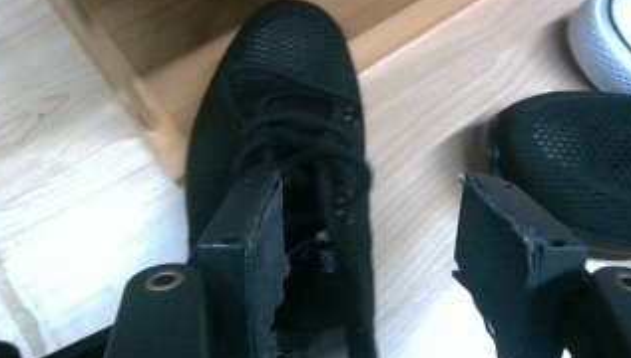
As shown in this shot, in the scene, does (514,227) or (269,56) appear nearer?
(514,227)

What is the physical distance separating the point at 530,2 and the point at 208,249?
1.153 feet

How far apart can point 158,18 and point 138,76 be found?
0.163ft

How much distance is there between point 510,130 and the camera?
0.757ft

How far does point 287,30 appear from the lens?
0.754 feet

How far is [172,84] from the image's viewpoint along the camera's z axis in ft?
0.94

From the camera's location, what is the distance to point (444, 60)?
1.014 feet

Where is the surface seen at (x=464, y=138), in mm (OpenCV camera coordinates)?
(100, -27, 285)

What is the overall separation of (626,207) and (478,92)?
0.12m

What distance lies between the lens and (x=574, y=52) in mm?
296

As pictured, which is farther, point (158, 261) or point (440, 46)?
point (440, 46)

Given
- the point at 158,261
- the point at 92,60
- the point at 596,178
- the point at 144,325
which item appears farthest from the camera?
the point at 92,60

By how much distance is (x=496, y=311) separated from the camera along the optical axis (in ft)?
0.28

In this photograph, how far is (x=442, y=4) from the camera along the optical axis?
31.8cm

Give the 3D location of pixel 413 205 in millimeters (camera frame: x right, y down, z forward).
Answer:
(61, 17, 266)

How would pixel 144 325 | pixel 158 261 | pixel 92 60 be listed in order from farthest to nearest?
pixel 92 60, pixel 158 261, pixel 144 325

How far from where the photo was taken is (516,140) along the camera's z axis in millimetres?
227

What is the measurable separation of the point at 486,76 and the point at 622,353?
27.9cm

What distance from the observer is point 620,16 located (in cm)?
27.4

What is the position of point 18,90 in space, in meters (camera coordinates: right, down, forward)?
(-0.193, -0.057, 0.289)

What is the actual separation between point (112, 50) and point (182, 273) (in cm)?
26.5

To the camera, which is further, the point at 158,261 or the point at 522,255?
the point at 158,261

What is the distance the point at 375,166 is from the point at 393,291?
0.08m
